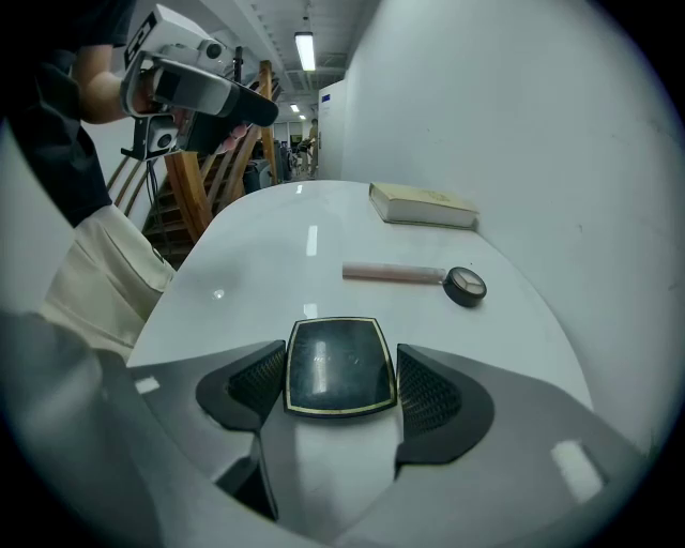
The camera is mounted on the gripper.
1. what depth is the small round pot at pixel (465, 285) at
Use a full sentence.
The distance from the camera to the small round pot at pixel (465, 285) is 15.6cm.
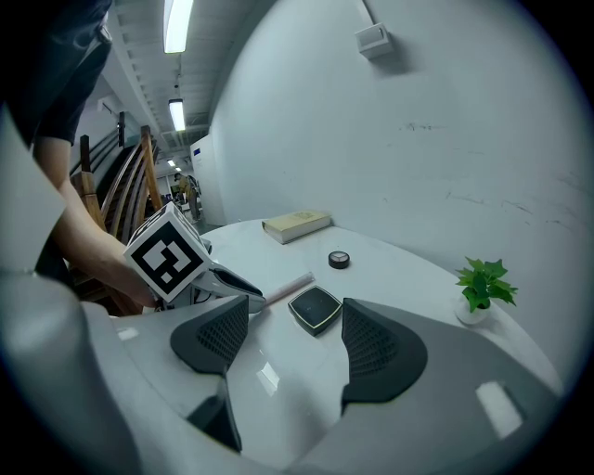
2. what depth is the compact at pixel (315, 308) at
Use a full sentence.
The distance from the camera to the compact at pixel (315, 308) is 19.5cm.
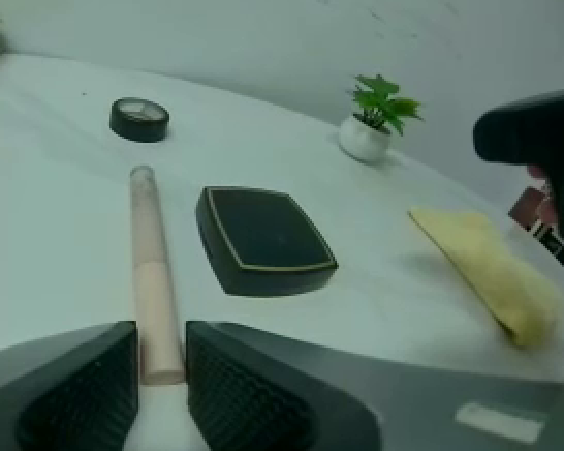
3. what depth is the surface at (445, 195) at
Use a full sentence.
The distance from the camera to the surface at (445, 195) is 44.1cm.
